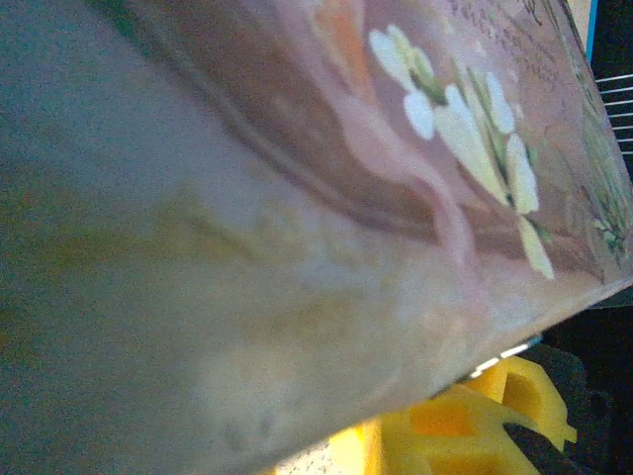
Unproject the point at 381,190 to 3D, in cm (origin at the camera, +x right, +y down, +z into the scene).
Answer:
(1.2, -0.8, 6.9)

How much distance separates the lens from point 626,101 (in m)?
0.555

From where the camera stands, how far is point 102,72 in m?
0.045

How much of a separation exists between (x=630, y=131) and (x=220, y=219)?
0.701 m

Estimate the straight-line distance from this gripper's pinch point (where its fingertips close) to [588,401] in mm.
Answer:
76

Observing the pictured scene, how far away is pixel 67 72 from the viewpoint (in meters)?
0.044

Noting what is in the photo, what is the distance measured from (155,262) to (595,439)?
122 millimetres

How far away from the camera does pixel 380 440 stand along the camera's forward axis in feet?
0.190

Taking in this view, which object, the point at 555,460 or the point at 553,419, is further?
the point at 553,419

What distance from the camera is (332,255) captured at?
61 mm

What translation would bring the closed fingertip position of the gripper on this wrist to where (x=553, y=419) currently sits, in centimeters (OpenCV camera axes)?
(6.0, 1.3, 0.6)

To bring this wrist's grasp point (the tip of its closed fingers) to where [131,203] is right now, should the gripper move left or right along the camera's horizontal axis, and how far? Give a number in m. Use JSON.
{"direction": "left", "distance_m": 0.023}

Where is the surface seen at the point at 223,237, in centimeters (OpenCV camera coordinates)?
(-1.2, 0.0, 5.1)

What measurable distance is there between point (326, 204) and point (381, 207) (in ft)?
0.040

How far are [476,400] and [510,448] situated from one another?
0.042ft

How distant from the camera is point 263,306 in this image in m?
0.052

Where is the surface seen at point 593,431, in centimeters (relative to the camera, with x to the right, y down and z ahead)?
(7.5, 5.3, 10.3)

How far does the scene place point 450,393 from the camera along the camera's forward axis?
72 millimetres

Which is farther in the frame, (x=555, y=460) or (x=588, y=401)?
(x=588, y=401)

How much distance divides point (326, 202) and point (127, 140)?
2.9 centimetres

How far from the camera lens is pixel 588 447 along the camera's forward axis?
0.102 meters

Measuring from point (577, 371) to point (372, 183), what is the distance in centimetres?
8.7

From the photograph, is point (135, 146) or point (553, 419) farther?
point (553, 419)

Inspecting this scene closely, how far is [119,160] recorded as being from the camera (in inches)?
1.79
